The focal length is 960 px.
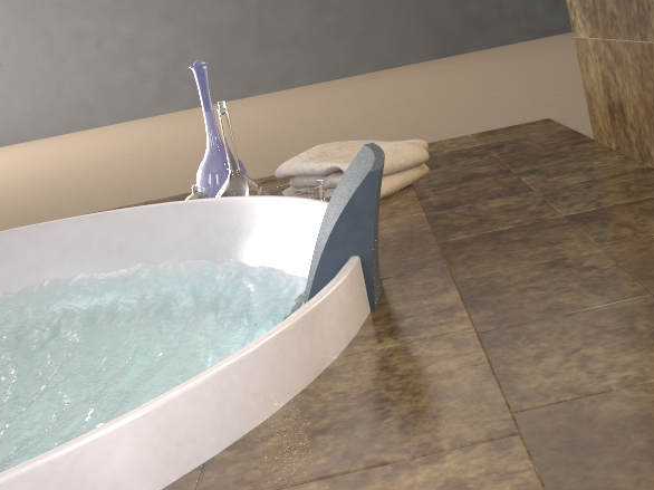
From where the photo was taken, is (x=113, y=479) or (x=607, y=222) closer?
(x=113, y=479)

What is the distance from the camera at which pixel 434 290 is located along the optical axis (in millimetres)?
1561

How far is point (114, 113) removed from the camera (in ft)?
31.6

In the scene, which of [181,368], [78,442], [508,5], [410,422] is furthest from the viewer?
[508,5]

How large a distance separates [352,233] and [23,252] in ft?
4.23

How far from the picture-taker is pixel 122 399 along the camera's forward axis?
1.53 m

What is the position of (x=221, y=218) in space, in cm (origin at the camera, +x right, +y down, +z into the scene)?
(-24, -7, 232)

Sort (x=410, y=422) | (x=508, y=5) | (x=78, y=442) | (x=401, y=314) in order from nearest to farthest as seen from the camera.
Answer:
1. (x=78, y=442)
2. (x=410, y=422)
3. (x=401, y=314)
4. (x=508, y=5)

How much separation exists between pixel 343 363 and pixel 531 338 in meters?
0.42

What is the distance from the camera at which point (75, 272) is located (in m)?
2.49

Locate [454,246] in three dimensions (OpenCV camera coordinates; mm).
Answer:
(297, 3, 2295)

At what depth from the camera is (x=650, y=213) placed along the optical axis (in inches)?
86.1

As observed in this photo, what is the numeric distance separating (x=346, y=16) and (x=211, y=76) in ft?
4.79

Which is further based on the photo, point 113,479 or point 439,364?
point 439,364

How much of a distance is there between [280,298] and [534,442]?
683 mm

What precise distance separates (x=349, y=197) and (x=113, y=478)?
0.65m

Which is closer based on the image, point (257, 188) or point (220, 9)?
point (257, 188)

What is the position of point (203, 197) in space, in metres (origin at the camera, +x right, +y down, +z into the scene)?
(-0.30, -0.12, 2.45)

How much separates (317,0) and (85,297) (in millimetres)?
7535

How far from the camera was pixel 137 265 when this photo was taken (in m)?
2.41

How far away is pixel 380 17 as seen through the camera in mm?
9377

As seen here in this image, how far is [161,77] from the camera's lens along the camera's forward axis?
9.54 metres

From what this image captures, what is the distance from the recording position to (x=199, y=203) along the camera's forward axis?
2384mm
